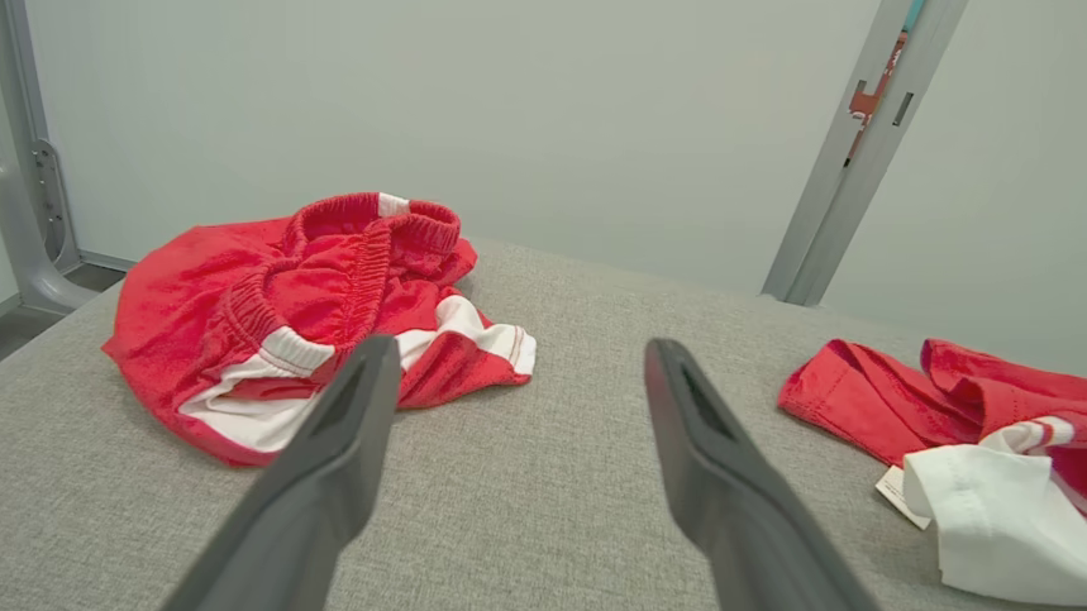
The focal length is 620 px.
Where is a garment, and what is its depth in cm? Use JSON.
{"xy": [252, 301], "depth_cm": 23.7}
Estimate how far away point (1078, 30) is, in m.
0.57
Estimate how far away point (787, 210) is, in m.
0.71
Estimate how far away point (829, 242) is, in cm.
71.8
